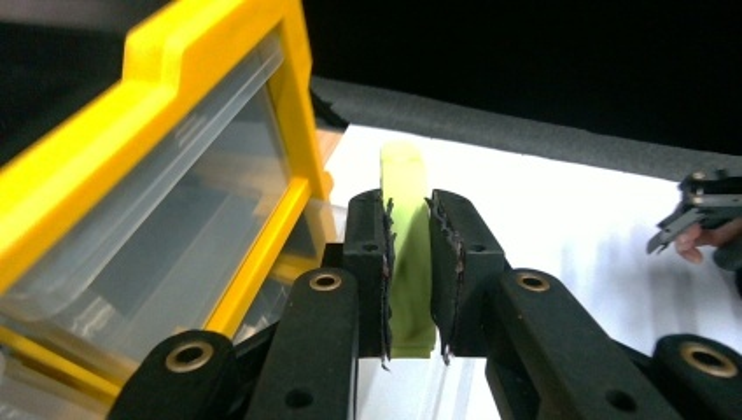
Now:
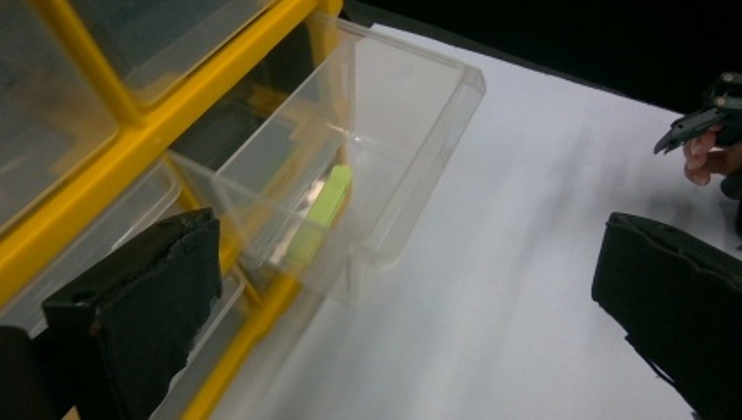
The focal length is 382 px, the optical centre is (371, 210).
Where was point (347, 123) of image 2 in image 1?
hidden
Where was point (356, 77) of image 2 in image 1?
hidden
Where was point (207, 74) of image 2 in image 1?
[218, 317]
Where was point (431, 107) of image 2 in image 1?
hidden
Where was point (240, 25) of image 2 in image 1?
[243, 250]
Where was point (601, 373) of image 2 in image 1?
out of view
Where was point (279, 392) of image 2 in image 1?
out of view
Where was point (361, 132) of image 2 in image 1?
hidden
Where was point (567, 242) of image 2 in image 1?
hidden
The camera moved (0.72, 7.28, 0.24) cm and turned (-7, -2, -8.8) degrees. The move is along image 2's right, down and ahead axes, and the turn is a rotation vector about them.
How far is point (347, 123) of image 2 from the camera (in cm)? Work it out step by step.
Match in image 1: hidden, so can't triangulate
Estimated depth ~ 25.7 cm
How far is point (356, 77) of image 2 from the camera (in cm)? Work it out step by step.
Match in image 1: hidden, so can't triangulate
Estimated depth ~ 22.9 cm
